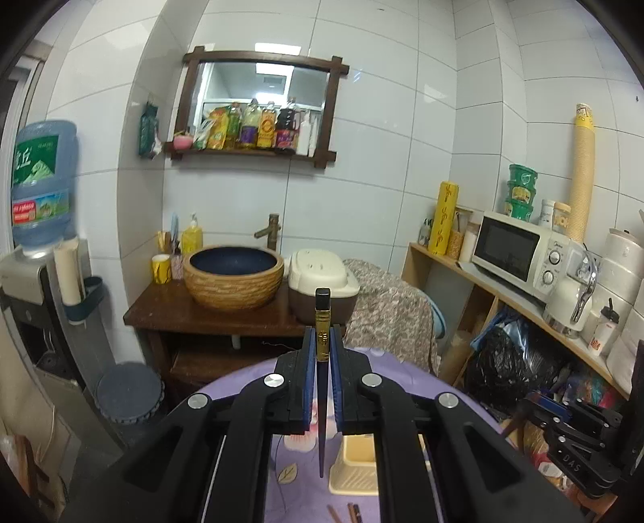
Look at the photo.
**How far does the point at column 483, row 397 lie from the point of view of this shot in inches?**
Approx. 25.8 inches.

**need distance the point at column 135, row 176 to the point at column 265, row 353
[inches]**
Approx. 35.2 inches.

**Tell which is farther away: the point at column 265, row 353 or the point at column 229, row 129.**
The point at column 265, row 353.

